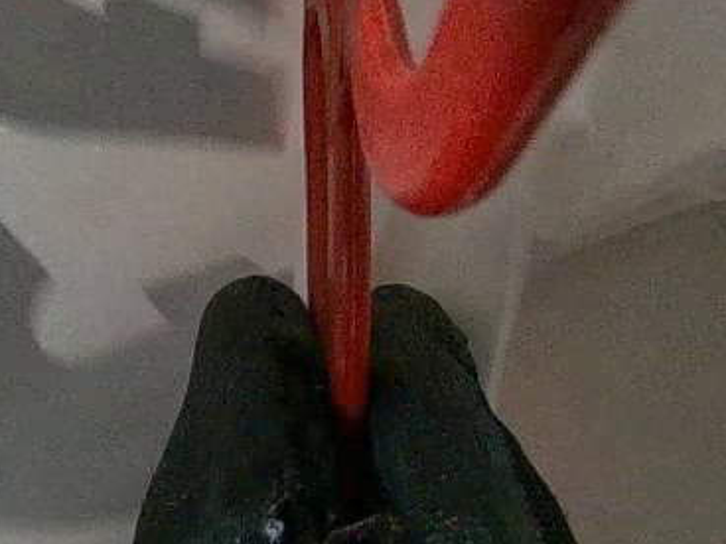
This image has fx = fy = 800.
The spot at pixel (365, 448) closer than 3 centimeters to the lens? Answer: Nope.
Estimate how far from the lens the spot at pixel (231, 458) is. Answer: 6.3 centimeters.
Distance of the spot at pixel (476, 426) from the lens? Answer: 6.8 centimeters.
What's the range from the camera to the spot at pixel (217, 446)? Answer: 6.5 centimeters.
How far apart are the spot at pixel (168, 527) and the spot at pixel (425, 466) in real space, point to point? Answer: 2.1 centimeters.
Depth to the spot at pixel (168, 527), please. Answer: 6.1 centimeters.
